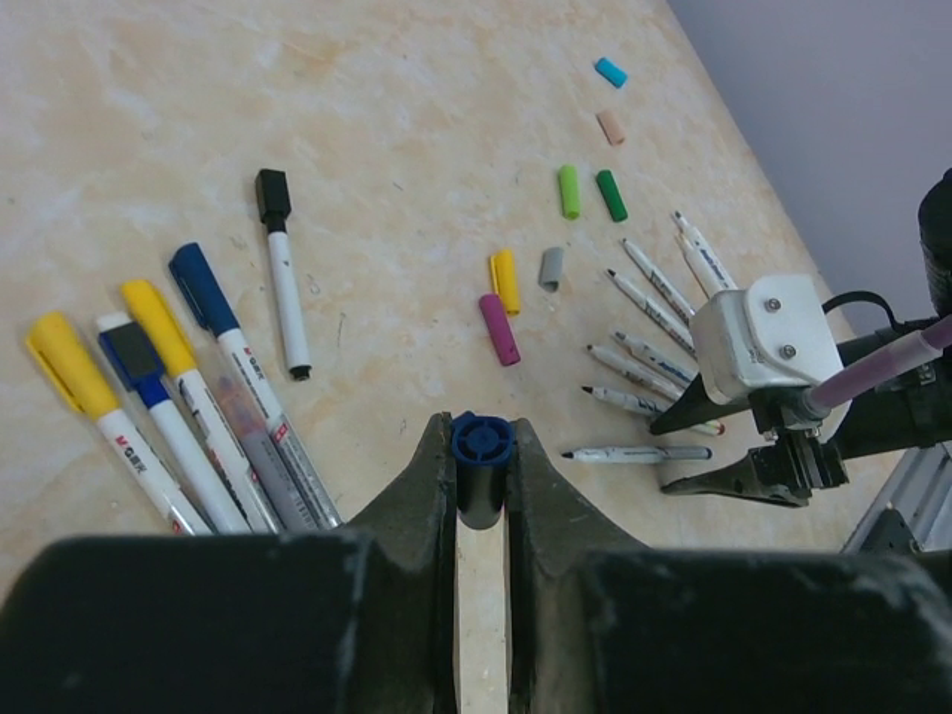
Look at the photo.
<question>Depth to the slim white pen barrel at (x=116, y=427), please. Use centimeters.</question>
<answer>Around 20.5 cm.</answer>
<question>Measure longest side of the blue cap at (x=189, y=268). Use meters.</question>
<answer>Around 0.040 m.</answer>
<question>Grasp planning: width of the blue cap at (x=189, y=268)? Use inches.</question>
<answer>Around 0.6 in.</answer>
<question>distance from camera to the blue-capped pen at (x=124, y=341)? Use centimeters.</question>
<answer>Around 21.4 cm.</answer>
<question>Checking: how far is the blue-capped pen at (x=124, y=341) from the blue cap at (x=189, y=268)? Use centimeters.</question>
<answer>Around 4.2 cm.</answer>
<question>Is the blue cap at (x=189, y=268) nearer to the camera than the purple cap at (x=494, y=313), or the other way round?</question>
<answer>The blue cap.</answer>
